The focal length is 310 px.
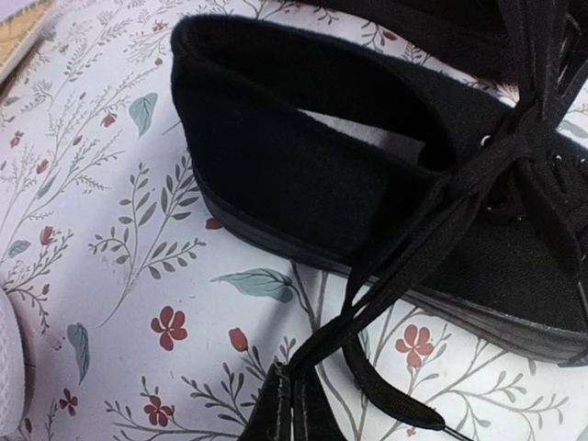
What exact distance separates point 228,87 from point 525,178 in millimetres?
84

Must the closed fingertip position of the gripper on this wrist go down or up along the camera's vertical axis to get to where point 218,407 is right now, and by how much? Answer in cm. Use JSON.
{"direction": "down", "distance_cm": 2.0}

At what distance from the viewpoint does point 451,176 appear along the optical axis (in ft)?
0.24

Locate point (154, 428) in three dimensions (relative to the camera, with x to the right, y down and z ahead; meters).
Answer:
(-0.055, 0.085, 0.097)

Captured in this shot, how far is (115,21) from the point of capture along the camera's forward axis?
0.22 metres

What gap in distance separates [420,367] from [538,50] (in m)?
0.14

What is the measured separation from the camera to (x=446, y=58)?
15.6 centimetres

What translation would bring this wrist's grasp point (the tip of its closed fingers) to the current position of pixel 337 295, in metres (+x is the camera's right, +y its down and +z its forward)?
(0.017, -0.022, 0.021)

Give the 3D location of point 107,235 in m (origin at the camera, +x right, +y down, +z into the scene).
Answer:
(-0.087, 0.009, 0.132)

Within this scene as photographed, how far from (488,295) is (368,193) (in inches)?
1.96

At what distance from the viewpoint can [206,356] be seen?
109 mm

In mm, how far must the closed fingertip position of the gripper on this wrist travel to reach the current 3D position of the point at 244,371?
22

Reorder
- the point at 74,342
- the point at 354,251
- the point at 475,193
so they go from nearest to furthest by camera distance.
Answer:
1. the point at 475,193
2. the point at 354,251
3. the point at 74,342

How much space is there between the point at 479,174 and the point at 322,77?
2.17 inches

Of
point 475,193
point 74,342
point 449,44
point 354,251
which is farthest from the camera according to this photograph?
point 449,44

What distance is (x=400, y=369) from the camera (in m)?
0.10

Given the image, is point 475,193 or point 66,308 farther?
point 66,308

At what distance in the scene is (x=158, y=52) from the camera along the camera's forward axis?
0.603 ft

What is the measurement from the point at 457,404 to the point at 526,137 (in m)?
0.10

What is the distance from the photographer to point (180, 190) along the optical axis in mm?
138

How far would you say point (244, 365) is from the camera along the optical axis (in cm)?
10.7

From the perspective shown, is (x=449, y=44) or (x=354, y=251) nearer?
(x=354, y=251)

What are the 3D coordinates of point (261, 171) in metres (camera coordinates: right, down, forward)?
(-0.008, -0.013, 0.088)

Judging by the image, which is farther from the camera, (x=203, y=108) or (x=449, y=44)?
(x=449, y=44)

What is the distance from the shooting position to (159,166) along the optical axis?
0.473 feet

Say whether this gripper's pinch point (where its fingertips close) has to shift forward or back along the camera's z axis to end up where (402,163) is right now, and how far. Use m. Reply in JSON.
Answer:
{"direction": "back", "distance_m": 0.017}

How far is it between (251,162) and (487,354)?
0.373ft
